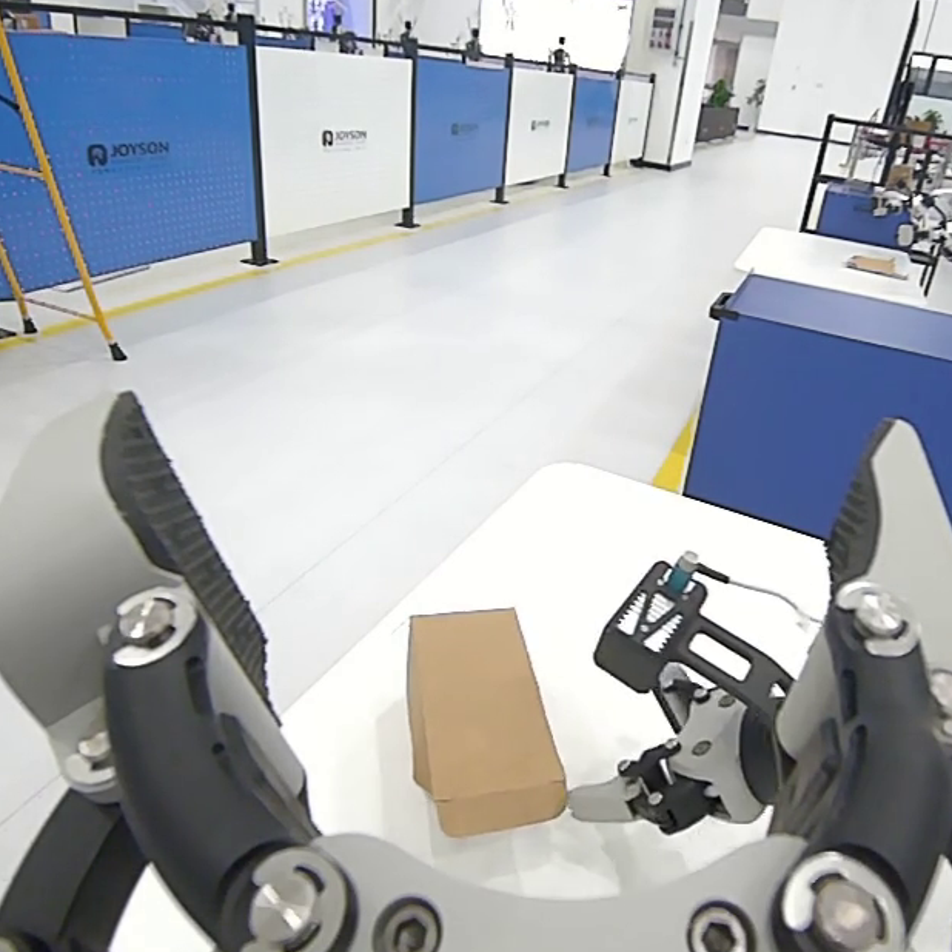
The z-distance from the camera to the carton is 47.6 centimetres.
The span of the carton along its longest direction is 15.5 centimetres.
The real-world width of the carton is close to 8.8 centimetres.
